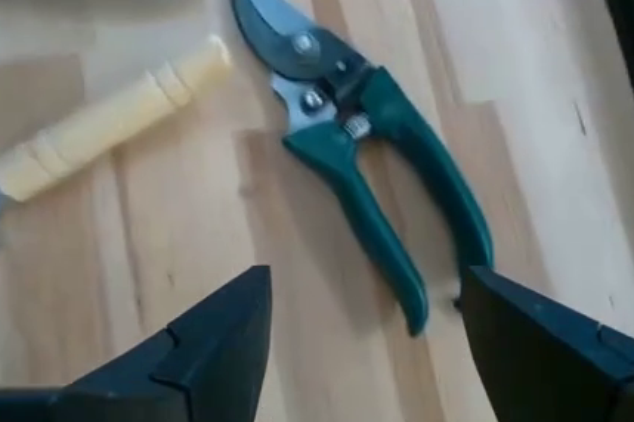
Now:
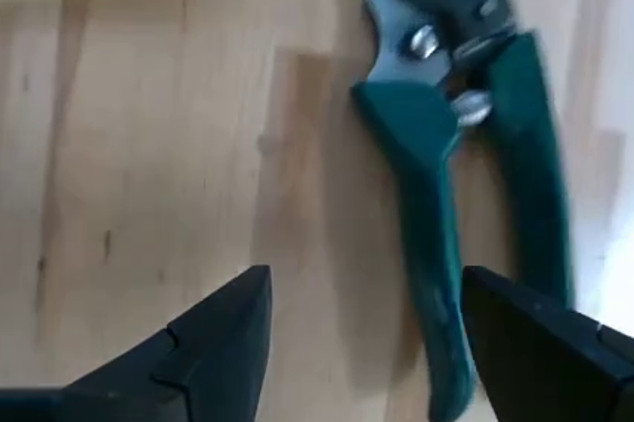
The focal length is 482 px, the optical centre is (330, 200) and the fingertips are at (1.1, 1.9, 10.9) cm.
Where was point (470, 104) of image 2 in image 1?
[356, 124]
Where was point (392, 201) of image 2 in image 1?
[335, 200]
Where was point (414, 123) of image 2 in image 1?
[326, 148]
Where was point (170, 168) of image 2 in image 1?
[193, 225]
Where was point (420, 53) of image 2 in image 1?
[314, 106]
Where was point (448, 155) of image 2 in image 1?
[353, 159]
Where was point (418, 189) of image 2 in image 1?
[343, 187]
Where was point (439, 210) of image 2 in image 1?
[359, 193]
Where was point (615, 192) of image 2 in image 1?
[506, 141]
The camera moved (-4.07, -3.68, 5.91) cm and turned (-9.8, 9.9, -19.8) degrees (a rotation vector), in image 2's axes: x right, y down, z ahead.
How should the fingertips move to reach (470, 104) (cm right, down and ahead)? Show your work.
Same point in image 1: (356, 124)
Lens distortion: small
Without the rotation = (356, 124) rotated by (9.8, -9.9, 19.8) degrees = (313, 37)
Parallax in x = 313 - 470 = -157 px
Pixels from centre = 313 - 330 = -17 px
Depth = (focal length * move right - pixels from centre * move ahead) / parallax = (482 * (-4.07) - (-17) * 5.91) / (-157) = (-1961.74 - (-100.47)) / (-157) = -1861.27 / (-157) = 11.9 cm
Right of the camera = (x - centre x) * depth / focal length = (470 - 330) * 11.9 / 482 = 3.5 cm
Down from the camera = (y - centre y) * depth / focal length = (104 - 200) * 11.9 / 482 = -2.4 cm
Offset = (right, down, depth) - fingertips = (3.5, -2.4, 11.9) - (1.1, 1.9, 10.9) = (2.4, -4.3, 1.0) cm
Between the fingers? no
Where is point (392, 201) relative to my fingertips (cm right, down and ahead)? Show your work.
Same point in image 1: (335, 200)
Lens distortion: small
Without the rotation = (335, 200) rotated by (9.8, -9.9, 19.8) degrees = (266, 105)
Parallax in x = 266 - 392 = -126 px
Pixels from centre = 266 - 330 = -64 px
Depth = (focal length * move right - pixels from centre * move ahead) / parallax = (482 * (-4.07) - (-64) * 5.91) / (-126) = (-1961.74 - (-378.24)) / (-126) = -1583.5 / (-126) = 12.6 cm
Right of the camera = (x - centre x) * depth / focal length = (392 - 330) * 12.6 / 482 = 1.6 cm
Down from the camera = (y - centre y) * depth / focal length = (201 - 200) * 12.6 / 482 = 0.0 cm
Offset = (right, down, depth) - fingertips = (1.6, 0.0, 12.6) - (1.1, 1.9, 10.9) = (0.5, -1.9, 1.7) cm
Between the fingers? no
